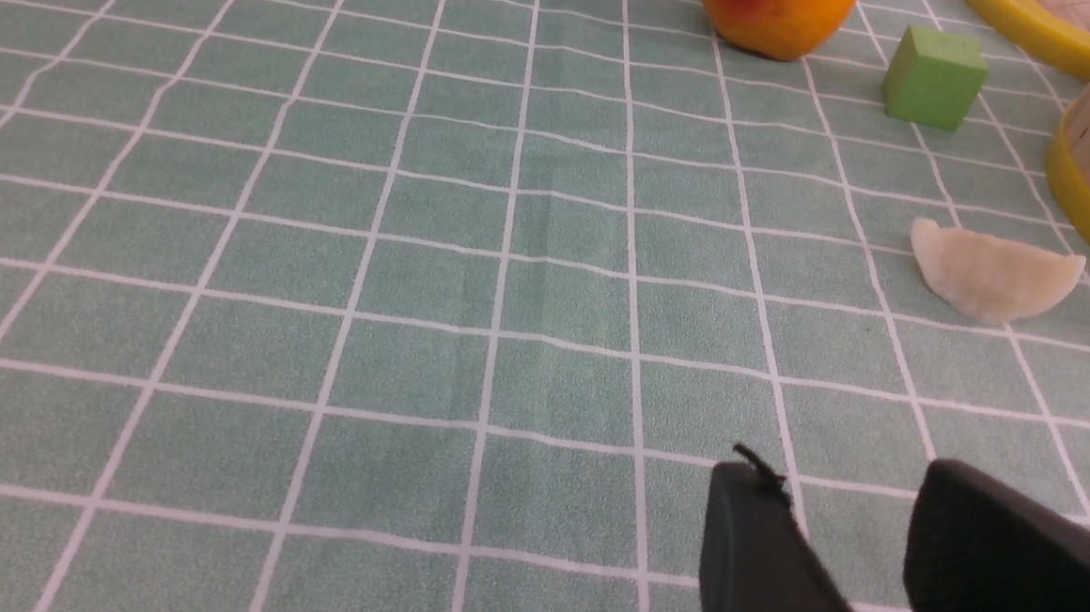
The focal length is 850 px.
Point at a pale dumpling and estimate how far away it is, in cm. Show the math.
Location: (995, 276)
Edges: (979, 322), (1000, 238)
Apparent span = sqrt((1000 - 979)**2 + (322 - 238)**2) = 87 px
Actual span ~ 3.4 cm
Distance = focal length * actual span / apparent span = 850 * 3.4 / 87 = 33.2 cm
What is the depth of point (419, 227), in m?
0.308
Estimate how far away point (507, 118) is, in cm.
36.7
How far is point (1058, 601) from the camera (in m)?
0.087
